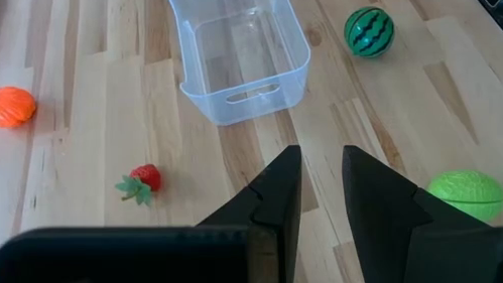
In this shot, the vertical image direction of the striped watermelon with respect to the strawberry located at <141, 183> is up.
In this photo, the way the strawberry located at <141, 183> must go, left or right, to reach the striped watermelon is right.
